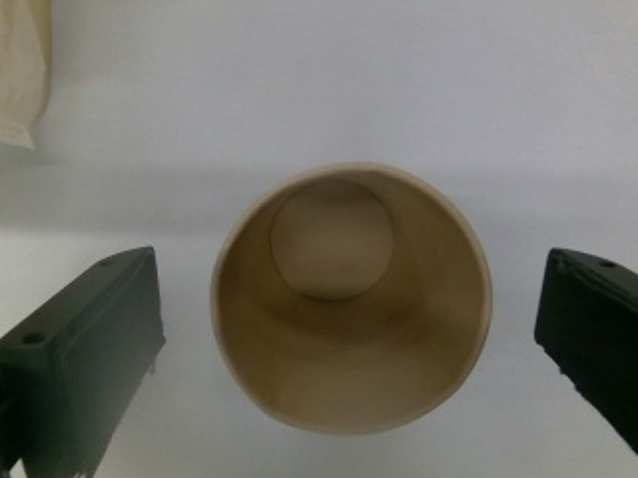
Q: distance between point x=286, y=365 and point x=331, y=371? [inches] Approximately 0.6 inches.
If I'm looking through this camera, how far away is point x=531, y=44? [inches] Approximately 7.0 inches.
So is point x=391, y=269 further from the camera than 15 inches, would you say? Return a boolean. False
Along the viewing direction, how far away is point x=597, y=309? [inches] Approximately 3.2 inches.
